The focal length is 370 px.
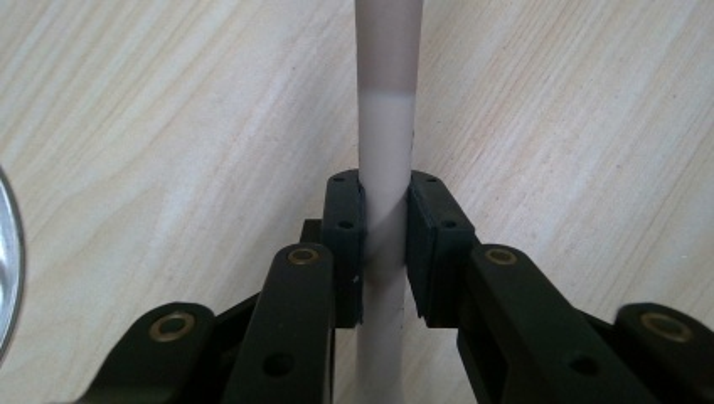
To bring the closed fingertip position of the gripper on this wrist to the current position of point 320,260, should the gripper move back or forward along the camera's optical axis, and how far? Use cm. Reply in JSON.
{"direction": "back", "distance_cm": 3.8}

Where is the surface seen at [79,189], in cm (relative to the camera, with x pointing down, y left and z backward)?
(-0.5, 10.7, -14.0)

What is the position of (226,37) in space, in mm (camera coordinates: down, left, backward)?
(-65, 52, -144)

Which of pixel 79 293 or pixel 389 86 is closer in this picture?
pixel 389 86

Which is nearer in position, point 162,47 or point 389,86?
point 389,86

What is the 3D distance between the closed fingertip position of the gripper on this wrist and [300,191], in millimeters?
42

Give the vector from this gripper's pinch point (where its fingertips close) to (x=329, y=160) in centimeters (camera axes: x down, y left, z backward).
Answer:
(-1.8, 2.0, -2.8)

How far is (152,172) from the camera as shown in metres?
0.140

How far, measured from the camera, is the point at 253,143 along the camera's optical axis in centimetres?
14.0

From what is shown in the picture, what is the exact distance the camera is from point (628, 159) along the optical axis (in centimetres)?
13.7

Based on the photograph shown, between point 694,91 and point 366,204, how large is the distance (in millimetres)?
140

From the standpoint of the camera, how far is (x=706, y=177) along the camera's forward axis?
13.6 centimetres

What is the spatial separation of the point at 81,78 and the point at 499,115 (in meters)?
0.164

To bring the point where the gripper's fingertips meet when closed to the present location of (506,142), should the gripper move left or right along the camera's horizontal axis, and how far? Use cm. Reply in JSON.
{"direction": "right", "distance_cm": 4.7}

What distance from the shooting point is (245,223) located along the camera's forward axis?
13.8 centimetres

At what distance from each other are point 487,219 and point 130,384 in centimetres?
11.9

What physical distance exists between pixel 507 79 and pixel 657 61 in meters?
0.058

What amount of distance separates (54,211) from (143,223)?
35mm

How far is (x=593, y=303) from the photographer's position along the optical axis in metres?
0.133

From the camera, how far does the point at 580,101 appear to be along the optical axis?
139 mm

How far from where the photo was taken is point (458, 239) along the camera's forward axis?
0.079m

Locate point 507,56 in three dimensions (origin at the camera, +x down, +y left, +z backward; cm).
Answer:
(-5.7, -5.8, -14.1)

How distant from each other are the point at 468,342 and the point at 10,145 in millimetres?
178

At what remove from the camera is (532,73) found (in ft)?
0.460

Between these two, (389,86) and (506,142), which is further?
(506,142)
